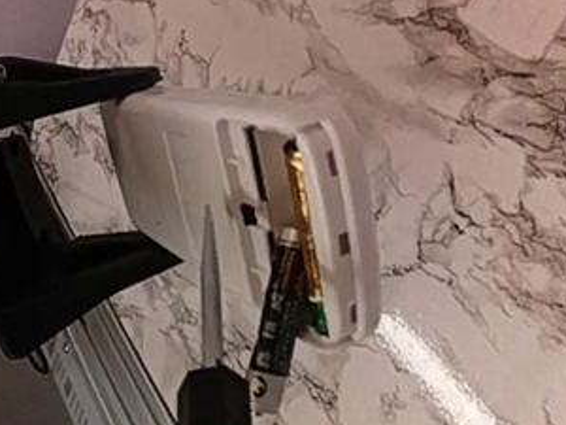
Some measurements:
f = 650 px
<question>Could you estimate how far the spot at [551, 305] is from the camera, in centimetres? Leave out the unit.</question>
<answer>25.0</answer>
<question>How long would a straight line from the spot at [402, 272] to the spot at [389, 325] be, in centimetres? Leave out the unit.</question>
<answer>2.6</answer>
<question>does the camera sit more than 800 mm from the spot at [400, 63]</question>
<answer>no</answer>
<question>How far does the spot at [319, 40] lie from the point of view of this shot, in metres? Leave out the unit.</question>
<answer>0.372</answer>
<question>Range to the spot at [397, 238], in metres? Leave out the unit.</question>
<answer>0.315</answer>
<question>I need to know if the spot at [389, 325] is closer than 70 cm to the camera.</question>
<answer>yes</answer>
